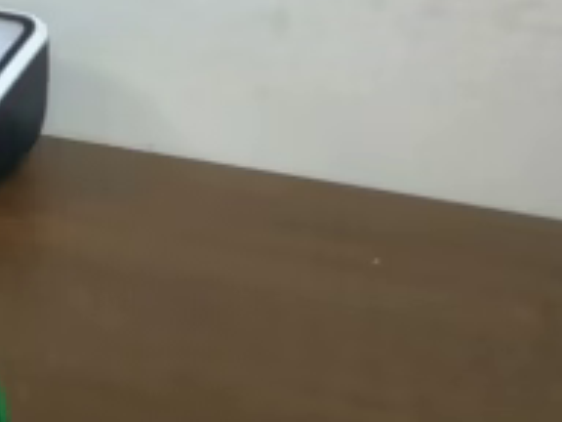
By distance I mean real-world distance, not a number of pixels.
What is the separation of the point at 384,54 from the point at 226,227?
0.146 m

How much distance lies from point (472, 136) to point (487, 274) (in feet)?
0.335

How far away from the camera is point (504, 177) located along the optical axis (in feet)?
2.083

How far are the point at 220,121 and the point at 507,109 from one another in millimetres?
174

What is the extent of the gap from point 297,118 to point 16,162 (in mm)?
183

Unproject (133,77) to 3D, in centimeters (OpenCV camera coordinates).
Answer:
(-9.9, -8.8, 62.9)

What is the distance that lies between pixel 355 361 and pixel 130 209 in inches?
7.11

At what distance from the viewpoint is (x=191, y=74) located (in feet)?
2.049

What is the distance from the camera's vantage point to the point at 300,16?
1.973 feet

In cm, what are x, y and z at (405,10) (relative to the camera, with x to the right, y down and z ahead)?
(6.9, -11.8, 59.6)

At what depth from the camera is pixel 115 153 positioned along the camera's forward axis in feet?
2.099

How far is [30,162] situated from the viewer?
0.607 m

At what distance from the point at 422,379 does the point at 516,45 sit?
234mm

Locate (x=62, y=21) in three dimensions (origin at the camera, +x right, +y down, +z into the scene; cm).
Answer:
(-14.4, -12.5, 61.6)

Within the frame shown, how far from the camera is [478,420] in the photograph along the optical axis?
0.434 metres

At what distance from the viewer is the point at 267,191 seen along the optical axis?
0.620 m

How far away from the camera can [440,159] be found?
24.95 inches

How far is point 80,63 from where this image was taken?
62.7cm
